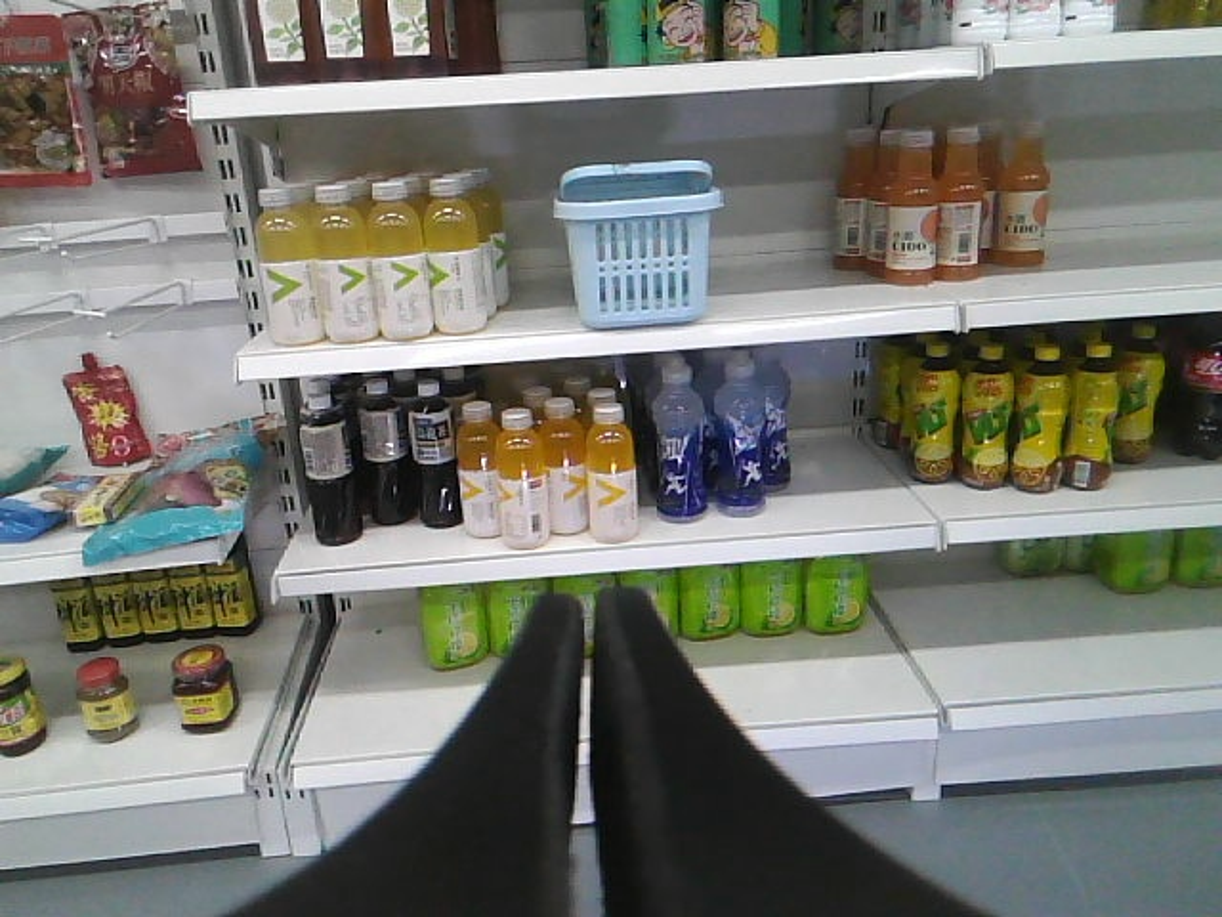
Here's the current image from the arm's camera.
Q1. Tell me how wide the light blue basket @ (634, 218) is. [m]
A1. around 0.161 metres

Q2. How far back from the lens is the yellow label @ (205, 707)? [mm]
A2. around 1313 millimetres

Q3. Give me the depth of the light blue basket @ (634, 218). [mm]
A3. around 1085 millimetres

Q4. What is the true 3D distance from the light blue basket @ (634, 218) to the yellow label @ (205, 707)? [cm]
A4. around 88.7 centimetres

